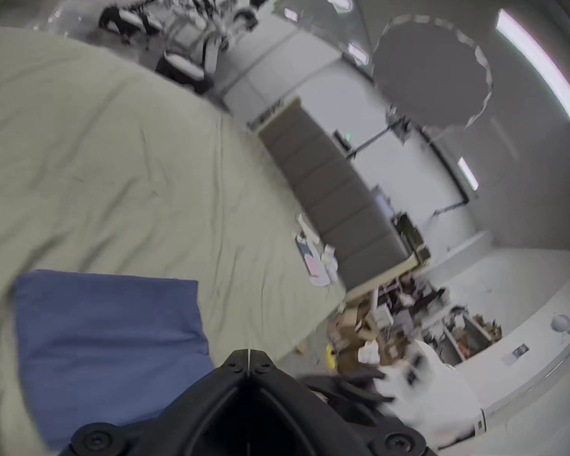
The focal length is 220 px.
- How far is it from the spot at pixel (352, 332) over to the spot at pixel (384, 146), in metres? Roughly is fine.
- Estimated: 7.00 m.
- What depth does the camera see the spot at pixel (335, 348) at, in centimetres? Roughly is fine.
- I'd estimate 177 cm.
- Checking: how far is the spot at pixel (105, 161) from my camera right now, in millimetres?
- Roughly 287 mm from the viewpoint.
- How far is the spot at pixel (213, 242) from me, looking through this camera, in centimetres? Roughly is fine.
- It's 42 cm away.
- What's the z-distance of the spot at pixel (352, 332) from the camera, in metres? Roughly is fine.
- I'd estimate 1.75 m.
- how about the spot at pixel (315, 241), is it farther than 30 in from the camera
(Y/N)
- Y
